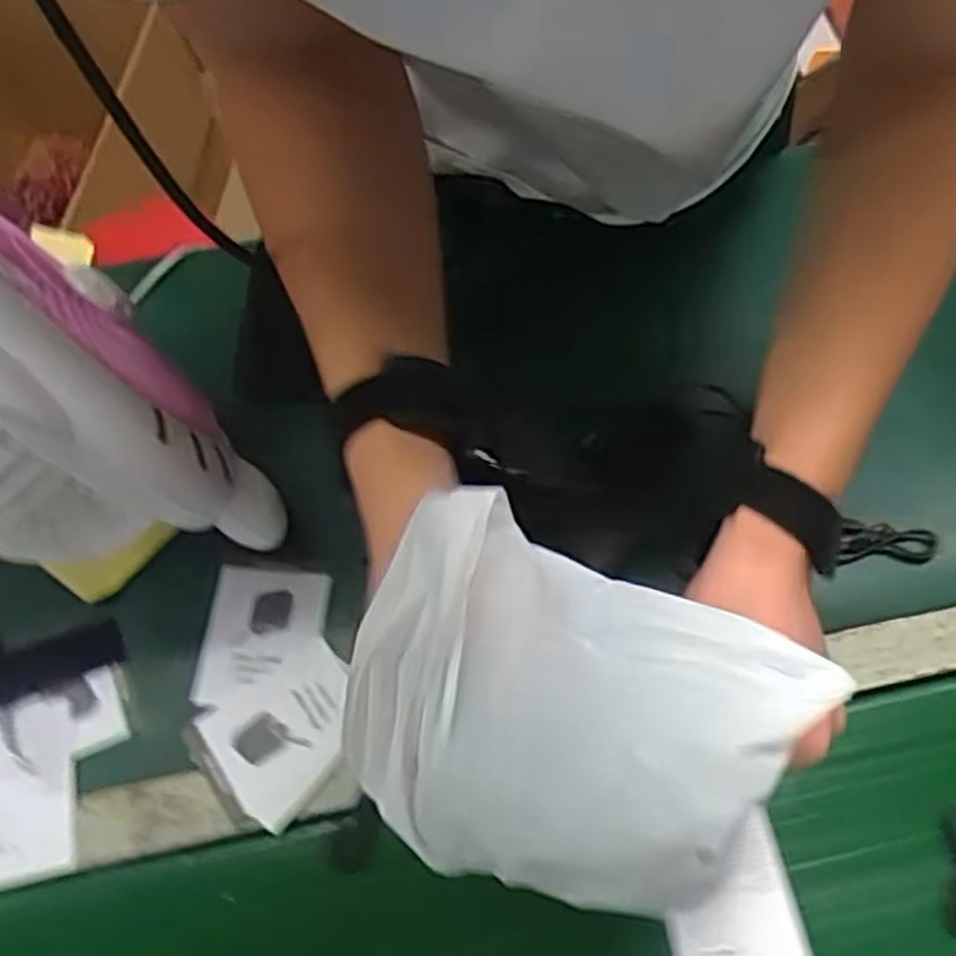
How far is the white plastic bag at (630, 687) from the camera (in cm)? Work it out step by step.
Edge pixels: (370, 600), (765, 806)
Real size: about 14.1 cm
Size in the image = sqrt((765 - 370)^2 + (806 - 600)^2) = 445 px
Focal length: about 830 px
Distance = focal length * real size / size in the image = 830 * 14.1 / 445 = 26.3 cm
